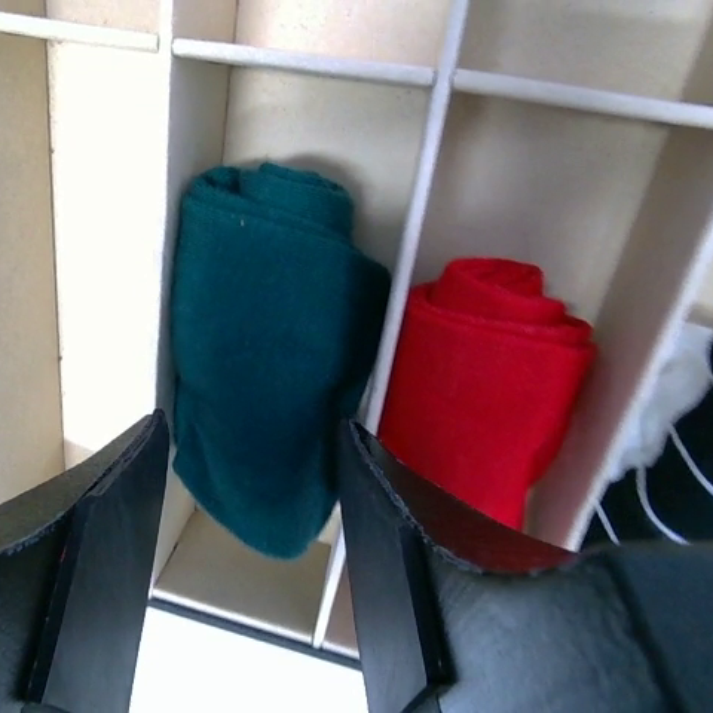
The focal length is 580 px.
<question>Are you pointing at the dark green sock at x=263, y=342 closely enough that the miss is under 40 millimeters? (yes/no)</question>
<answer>yes</answer>
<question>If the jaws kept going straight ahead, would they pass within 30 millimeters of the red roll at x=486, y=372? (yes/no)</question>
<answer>no</answer>
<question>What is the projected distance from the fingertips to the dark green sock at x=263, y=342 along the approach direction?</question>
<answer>11 millimeters</answer>
